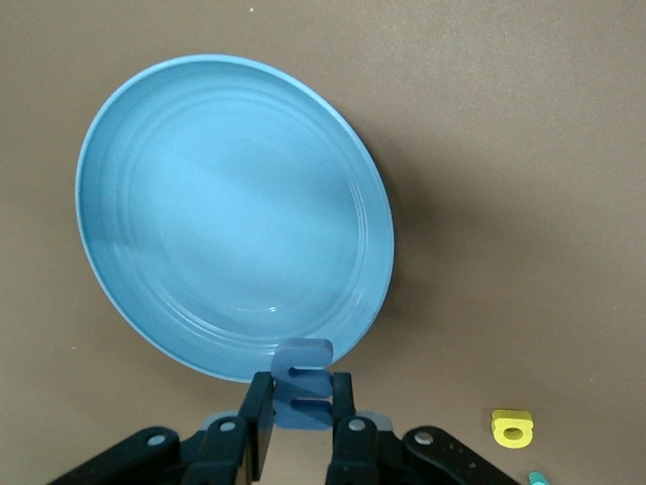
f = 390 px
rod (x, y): Not found.
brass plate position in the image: Can't see any brass plate.
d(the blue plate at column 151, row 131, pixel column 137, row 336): 6.3 in.
